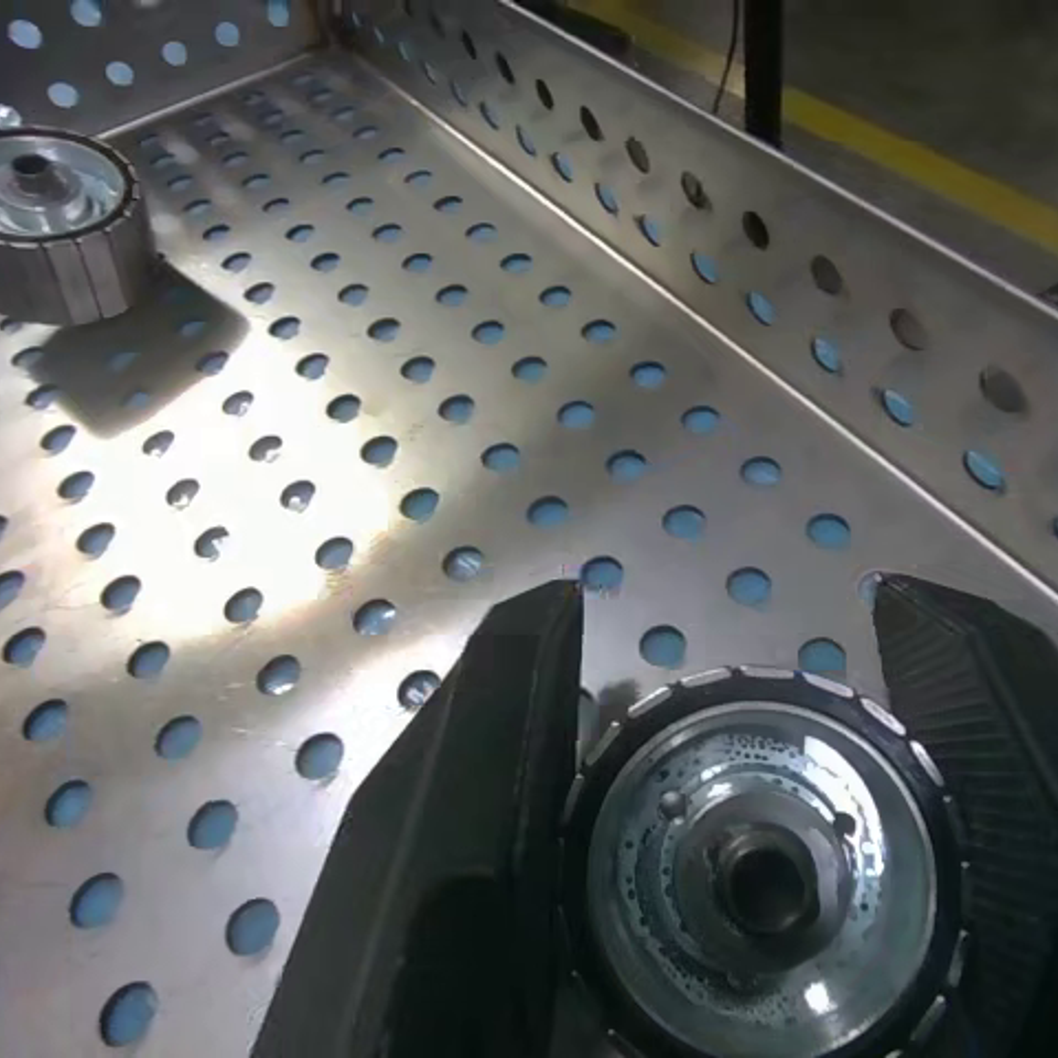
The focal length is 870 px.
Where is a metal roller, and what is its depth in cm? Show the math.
Pixel: (40, 208)
Opposite edges: (19, 129), (67, 324)
Size in the image = √((67 − 19)² + (324 − 129)²) = 201 px
Physical size ≈ 3.9 cm
Depth = focal length × physical size / size in the image = 870 × 3.9 / 201 = 16.9 cm
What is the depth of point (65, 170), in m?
0.165
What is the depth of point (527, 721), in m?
0.076
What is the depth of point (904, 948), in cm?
7.9
